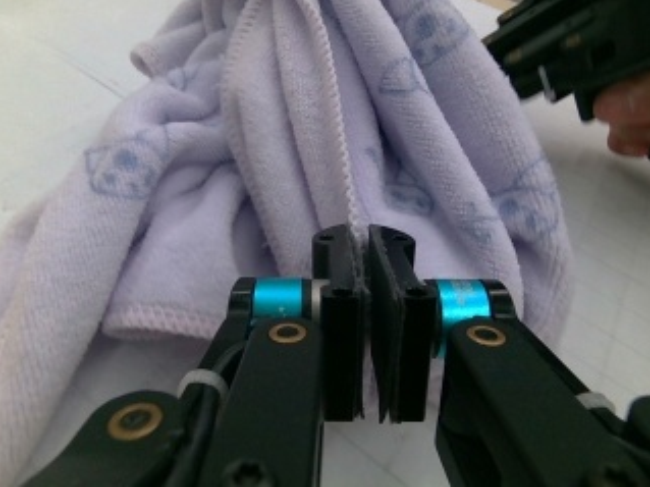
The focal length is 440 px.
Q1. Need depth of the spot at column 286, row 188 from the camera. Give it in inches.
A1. 4.7

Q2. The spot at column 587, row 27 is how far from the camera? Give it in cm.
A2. 18.1

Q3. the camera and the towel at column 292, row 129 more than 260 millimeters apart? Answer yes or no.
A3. no

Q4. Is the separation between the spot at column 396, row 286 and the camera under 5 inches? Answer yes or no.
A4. yes

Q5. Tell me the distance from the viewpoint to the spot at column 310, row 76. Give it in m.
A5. 0.119

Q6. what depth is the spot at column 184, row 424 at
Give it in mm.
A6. 55

